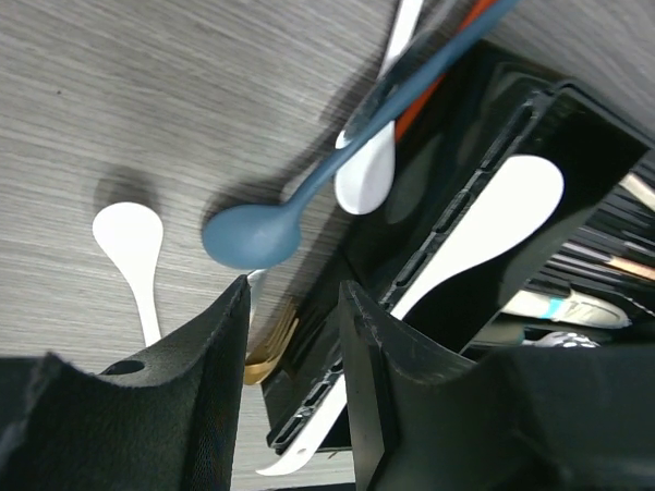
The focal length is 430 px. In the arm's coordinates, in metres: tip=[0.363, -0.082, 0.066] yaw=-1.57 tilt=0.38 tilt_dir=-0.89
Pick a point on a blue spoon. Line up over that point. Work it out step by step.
Blue spoon: at (249, 235)
Spot straight below the gripper: (271, 223)
Offset right in the picture ≈ -0.009 m
Offset up in the picture ≈ -0.006 m
Picture right, in the arm's axes = (cos(yaw), sin(yaw)) = (cos(-1.57), sin(-1.57)) = (0.001, -1.000)
Picture up, in the arm's axes = (-sin(yaw), cos(yaw)) = (1.000, 0.001)
Move = offset right × picture right + offset up × picture up = -0.009 × (0.001, -1.000) + (-0.006) × (1.000, 0.001) = (-0.006, 0.009) m
Goal = tip + move = (0.363, -0.082) + (-0.006, 0.009) = (0.357, -0.073) m
Distance to move = √((-0.006)² + 0.009²) = 0.011 m
Lined up before moving (within 0.02 m)? 0.011 < 0.02, so yes
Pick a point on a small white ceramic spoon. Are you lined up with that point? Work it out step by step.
Small white ceramic spoon: at (128, 229)
Spot straight below the gripper: (271, 223)
Offset right in the picture ≈ -0.055 m
Offset up in the picture ≈ 0.006 m
Picture right, in the arm's axes = (cos(yaw), sin(yaw)) = (cos(-1.57), sin(-1.57)) = (0.001, -1.000)
Picture up, in the arm's axes = (-sin(yaw), cos(yaw)) = (1.000, 0.001)
Move = offset right × picture right + offset up × picture up = -0.055 × (0.001, -1.000) + 0.006 × (1.000, 0.001) = (0.006, 0.055) m
Goal = tip + move = (0.363, -0.082) + (0.006, 0.055) = (0.369, -0.027) m
Distance to move = √(0.006² + 0.055²) = 0.055 m
Lined up (within 0.02 m)? 0.055 ≥ 0.02, so no
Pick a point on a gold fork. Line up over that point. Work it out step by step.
Gold fork: at (261, 363)
Spot straight below the gripper: (271, 223)
Offset right in the picture ≈ -0.009 m
Offset up in the picture ≈ -0.100 m
Picture right, in the arm's axes = (cos(yaw), sin(yaw)) = (cos(-1.57), sin(-1.57)) = (0.001, -1.000)
Picture up, in the arm's axes = (-sin(yaw), cos(yaw)) = (1.000, 0.001)
Move = offset right × picture right + offset up × picture up = -0.009 × (0.001, -1.000) + (-0.100) × (1.000, 0.001) = (-0.100, 0.009) m
Goal = tip + move = (0.363, -0.082) + (-0.100, 0.009) = (0.263, -0.073) m
Distance to move = √((-0.100)² + 0.009²) = 0.100 m
Lined up before moving (within 0.02 m)? 0.100 ≥ 0.02, so no
